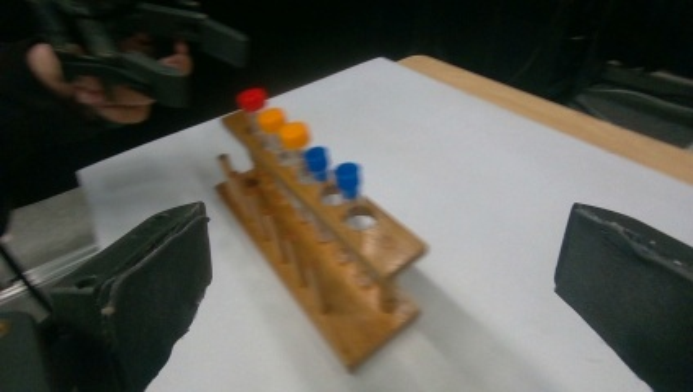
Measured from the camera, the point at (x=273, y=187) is 37.3 cm away.
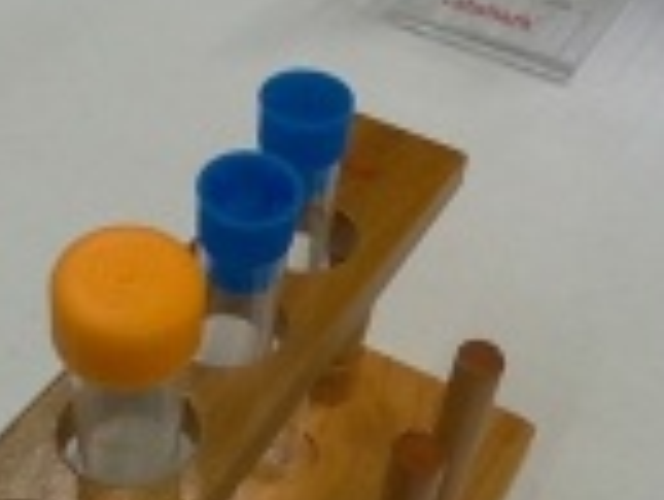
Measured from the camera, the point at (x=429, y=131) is 40.4 cm away.
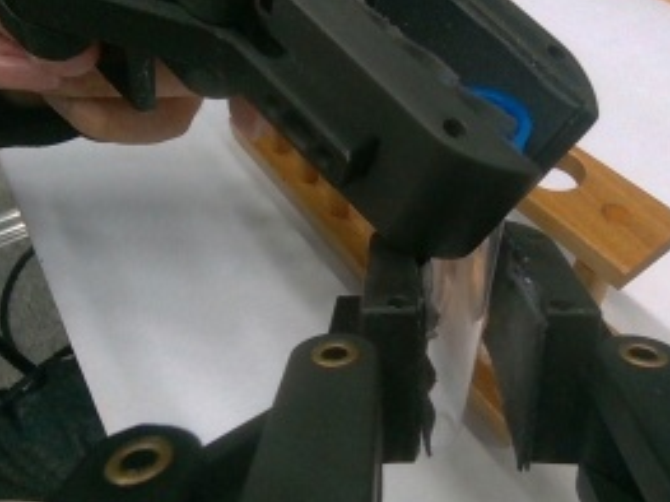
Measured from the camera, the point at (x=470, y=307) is 8.7 cm away.
